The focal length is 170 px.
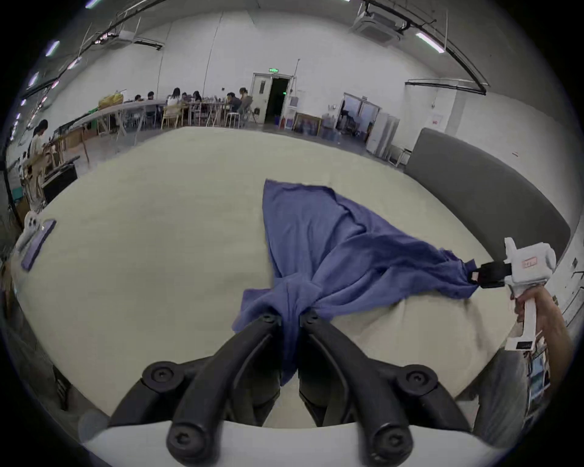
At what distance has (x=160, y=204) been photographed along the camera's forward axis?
0.914ft

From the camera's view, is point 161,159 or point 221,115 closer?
point 161,159

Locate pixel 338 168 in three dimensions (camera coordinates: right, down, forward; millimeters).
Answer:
(204, -285, 702)

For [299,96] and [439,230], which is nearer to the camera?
[439,230]

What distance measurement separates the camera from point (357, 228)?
1.077 ft

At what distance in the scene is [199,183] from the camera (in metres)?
0.36

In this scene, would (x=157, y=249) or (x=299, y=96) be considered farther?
(x=299, y=96)

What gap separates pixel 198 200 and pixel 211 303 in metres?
0.23

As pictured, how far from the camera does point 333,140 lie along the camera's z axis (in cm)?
572.4

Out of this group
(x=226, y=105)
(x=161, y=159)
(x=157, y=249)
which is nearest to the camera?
(x=157, y=249)

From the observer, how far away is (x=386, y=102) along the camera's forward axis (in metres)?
5.15

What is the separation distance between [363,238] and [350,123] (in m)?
8.18

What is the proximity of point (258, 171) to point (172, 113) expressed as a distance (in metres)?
5.20

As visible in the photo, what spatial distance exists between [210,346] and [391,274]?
0.28m

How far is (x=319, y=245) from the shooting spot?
0.932ft

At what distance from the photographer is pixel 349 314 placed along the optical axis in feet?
0.67

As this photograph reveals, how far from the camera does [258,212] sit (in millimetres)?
323

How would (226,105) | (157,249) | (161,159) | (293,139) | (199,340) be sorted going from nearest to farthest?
(199,340)
(157,249)
(161,159)
(293,139)
(226,105)

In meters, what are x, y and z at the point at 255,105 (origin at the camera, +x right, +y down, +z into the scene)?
(-1.438, -5.017, 5.442)

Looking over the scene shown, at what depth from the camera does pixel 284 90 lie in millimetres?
5212

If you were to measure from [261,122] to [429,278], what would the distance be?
24.006 feet

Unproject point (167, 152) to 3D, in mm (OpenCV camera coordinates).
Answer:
(-501, -329, 522)

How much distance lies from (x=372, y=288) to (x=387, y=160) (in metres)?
7.53
